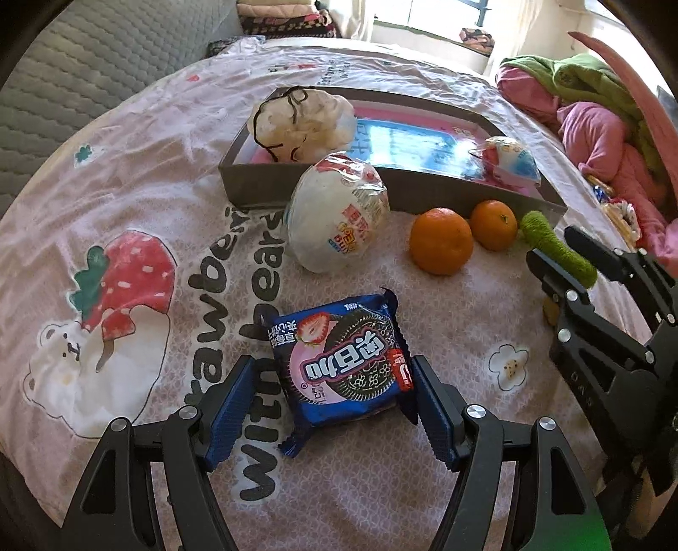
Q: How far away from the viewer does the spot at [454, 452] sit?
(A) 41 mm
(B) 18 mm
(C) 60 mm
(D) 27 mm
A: C
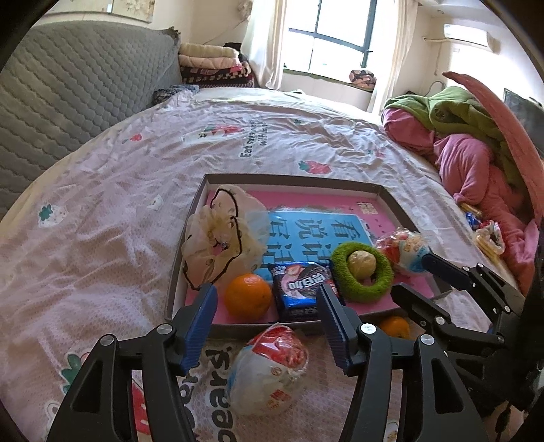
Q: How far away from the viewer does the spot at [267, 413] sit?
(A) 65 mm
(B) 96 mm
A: B
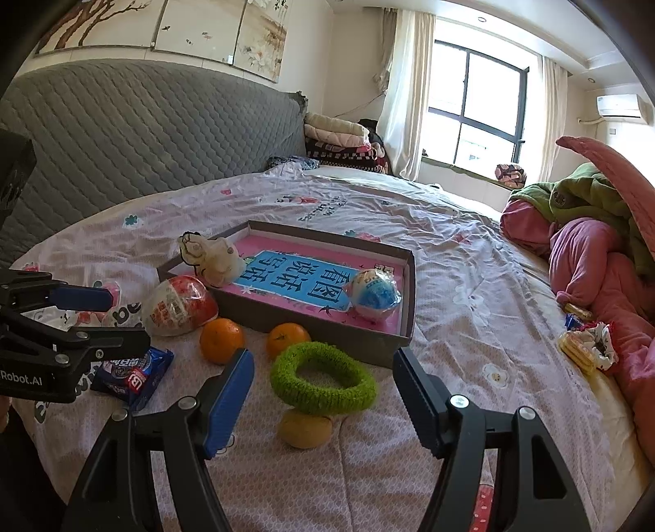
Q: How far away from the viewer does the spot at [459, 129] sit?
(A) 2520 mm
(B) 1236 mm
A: A
